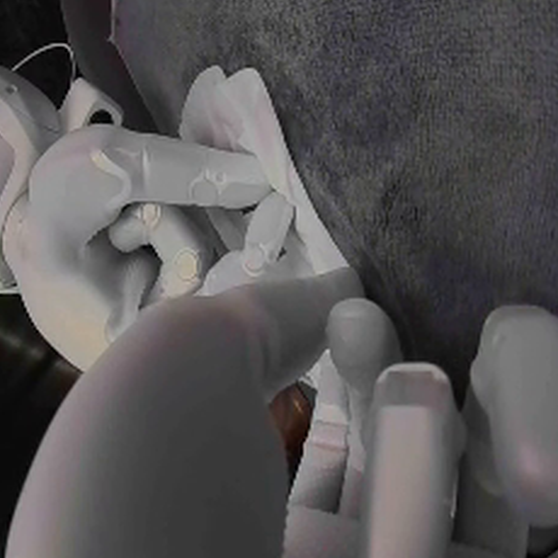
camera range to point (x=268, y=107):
13cm
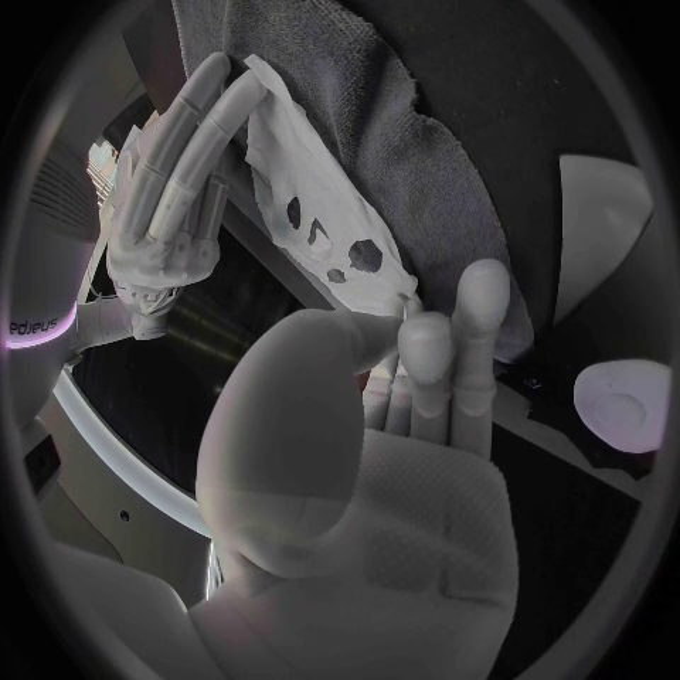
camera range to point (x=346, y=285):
22cm
